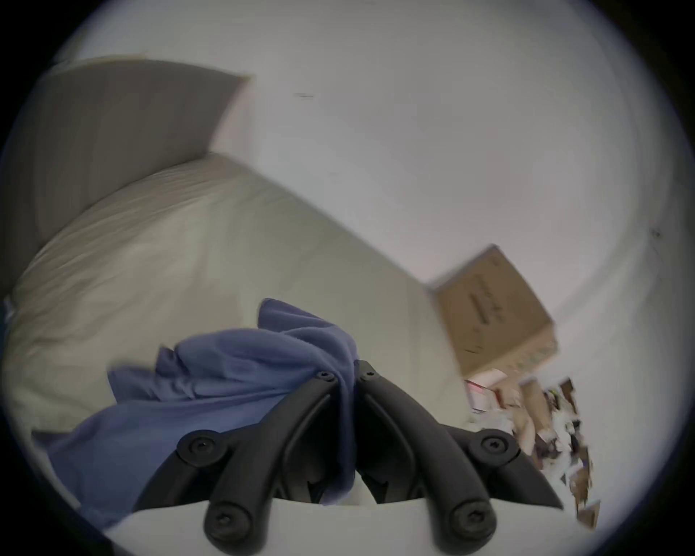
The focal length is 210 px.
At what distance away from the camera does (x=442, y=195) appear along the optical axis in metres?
0.854

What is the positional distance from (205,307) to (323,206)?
72.0 cm

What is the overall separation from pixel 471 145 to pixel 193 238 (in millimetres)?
1084

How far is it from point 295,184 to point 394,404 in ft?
3.100

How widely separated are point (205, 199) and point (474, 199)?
3.681 ft

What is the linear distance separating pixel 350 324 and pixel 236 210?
0.496 meters

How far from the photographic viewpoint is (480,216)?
35.62 inches

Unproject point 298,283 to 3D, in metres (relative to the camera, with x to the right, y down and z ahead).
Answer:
(-0.135, 0.013, 0.552)

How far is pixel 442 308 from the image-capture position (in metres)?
1.144

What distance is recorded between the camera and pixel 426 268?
1133 mm

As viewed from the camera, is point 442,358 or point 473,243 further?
point 473,243

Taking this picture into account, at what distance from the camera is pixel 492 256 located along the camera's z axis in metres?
1.003

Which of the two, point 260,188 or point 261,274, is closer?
point 261,274

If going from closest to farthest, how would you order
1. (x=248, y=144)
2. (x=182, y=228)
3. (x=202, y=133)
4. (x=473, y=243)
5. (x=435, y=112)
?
(x=182, y=228)
(x=202, y=133)
(x=435, y=112)
(x=248, y=144)
(x=473, y=243)

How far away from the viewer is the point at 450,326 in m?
1.030

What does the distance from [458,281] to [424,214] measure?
1.626 feet

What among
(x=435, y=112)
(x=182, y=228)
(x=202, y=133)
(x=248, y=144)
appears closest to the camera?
(x=182, y=228)

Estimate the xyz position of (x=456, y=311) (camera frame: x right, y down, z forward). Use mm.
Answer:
(606, 184, 1044)

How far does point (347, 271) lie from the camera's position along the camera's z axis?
756 millimetres

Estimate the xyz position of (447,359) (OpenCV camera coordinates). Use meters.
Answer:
(0.463, 0.374, 0.838)

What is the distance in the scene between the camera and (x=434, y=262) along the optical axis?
43.38 inches

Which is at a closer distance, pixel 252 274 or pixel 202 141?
pixel 252 274

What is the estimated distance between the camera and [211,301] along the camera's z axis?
0.353 metres
